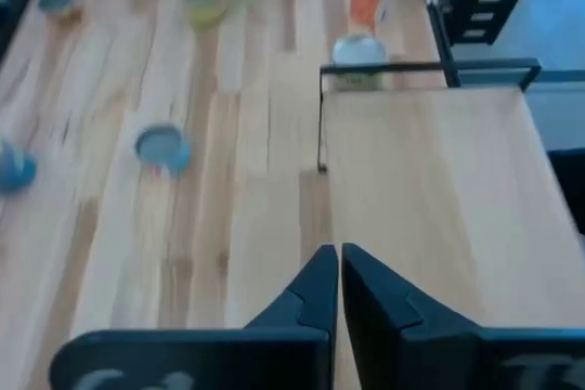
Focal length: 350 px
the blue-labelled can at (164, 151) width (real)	7 cm
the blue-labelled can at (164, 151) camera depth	47 cm
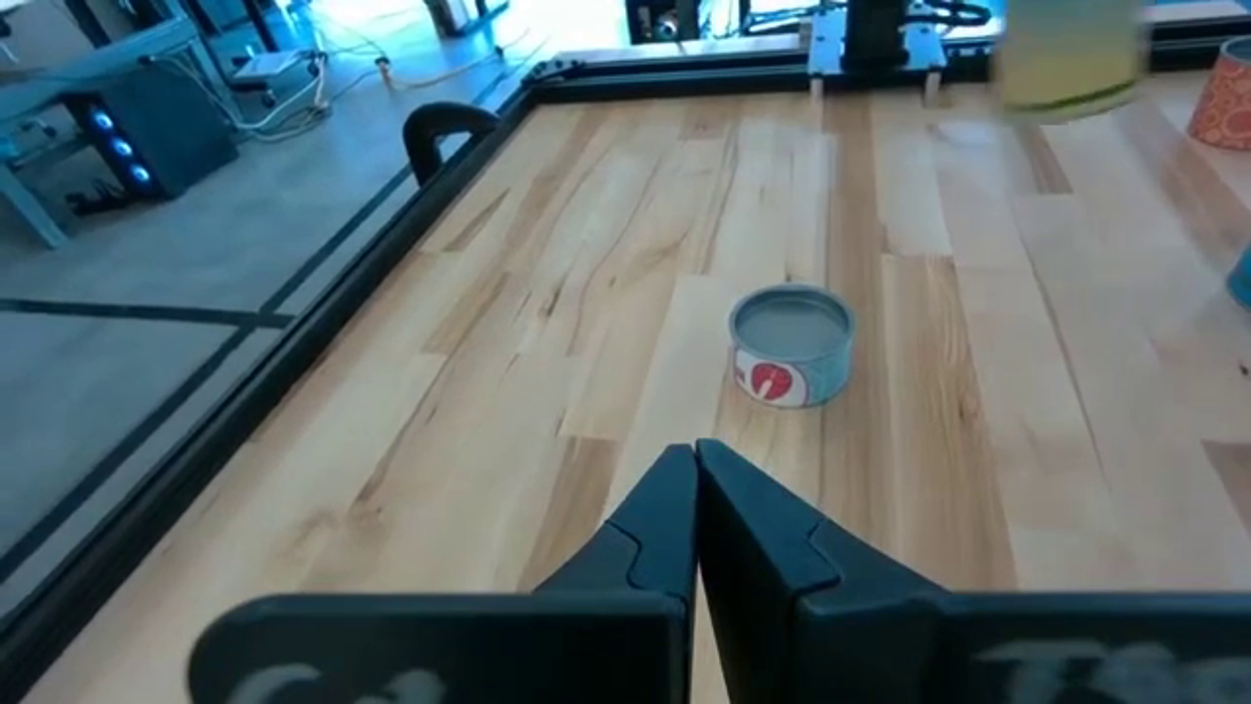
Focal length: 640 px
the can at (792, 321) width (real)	6 cm
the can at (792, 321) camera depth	34 cm
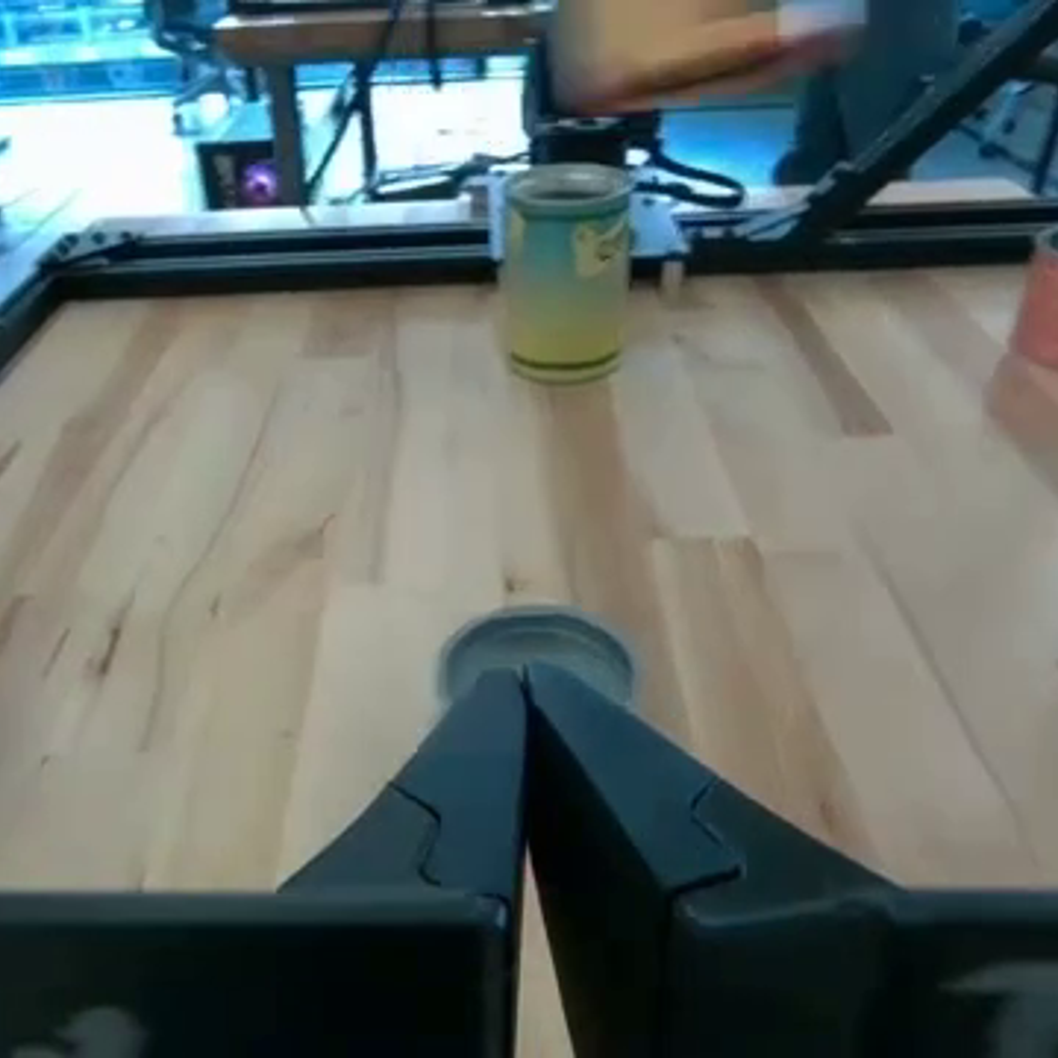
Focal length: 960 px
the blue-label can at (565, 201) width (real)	7 cm
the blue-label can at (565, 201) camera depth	47 cm
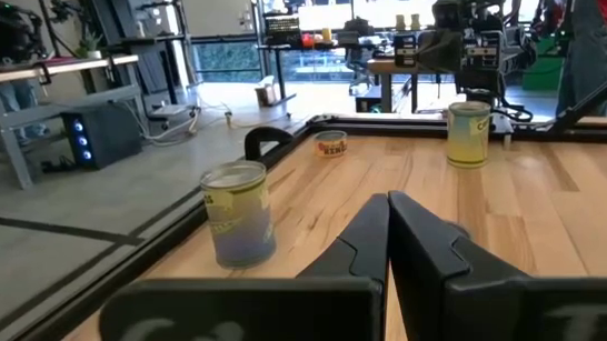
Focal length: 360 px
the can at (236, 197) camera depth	36 cm
